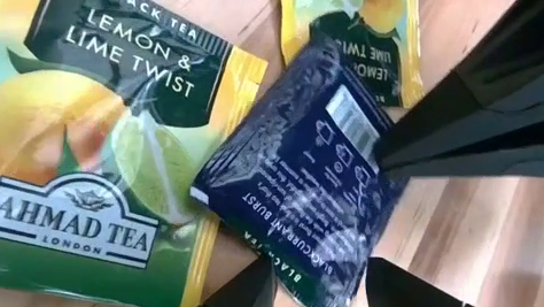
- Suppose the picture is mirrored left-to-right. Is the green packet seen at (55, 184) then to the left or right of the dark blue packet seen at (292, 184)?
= right
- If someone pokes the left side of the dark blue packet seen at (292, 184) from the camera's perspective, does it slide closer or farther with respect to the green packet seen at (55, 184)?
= farther
